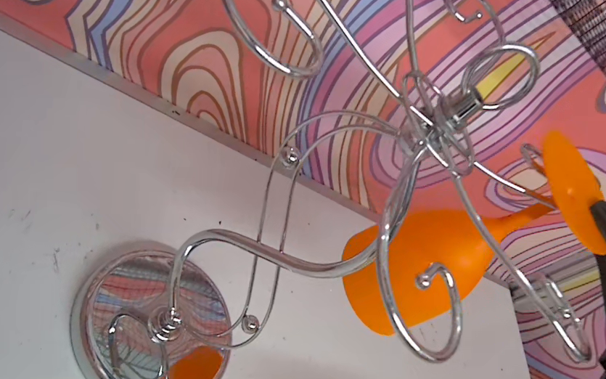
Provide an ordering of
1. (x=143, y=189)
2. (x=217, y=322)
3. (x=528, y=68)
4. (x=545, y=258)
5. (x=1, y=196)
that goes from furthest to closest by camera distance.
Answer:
(x=545, y=258) → (x=528, y=68) → (x=143, y=189) → (x=217, y=322) → (x=1, y=196)

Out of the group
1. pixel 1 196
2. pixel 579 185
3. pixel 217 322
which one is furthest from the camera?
pixel 217 322

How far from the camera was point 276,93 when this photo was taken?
63.0 centimetres

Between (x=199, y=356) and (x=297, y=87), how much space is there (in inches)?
13.07

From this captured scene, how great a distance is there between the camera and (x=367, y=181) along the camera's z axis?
0.75 meters

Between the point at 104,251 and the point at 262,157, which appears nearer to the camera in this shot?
the point at 104,251

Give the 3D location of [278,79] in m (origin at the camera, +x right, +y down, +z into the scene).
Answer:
(-0.029, -0.119, 0.616)

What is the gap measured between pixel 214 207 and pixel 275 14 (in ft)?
0.68

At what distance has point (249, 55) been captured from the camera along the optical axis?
1.936ft

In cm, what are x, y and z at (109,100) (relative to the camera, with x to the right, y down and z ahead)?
(-20.9, -8.5, 55.2)

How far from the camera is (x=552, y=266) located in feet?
3.09

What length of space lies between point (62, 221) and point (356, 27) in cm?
36.1

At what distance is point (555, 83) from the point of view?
0.64m

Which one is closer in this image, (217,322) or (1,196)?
(1,196)

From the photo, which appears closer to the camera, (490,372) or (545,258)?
(490,372)

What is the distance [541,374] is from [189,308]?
0.76 m

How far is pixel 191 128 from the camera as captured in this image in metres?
0.62

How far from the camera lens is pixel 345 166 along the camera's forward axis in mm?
728

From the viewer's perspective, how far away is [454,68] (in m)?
0.62

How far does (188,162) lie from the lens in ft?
1.90

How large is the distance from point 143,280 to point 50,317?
0.08 metres

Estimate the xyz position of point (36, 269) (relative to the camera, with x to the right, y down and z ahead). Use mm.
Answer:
(-224, 65, 411)

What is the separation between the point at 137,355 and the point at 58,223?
0.14m
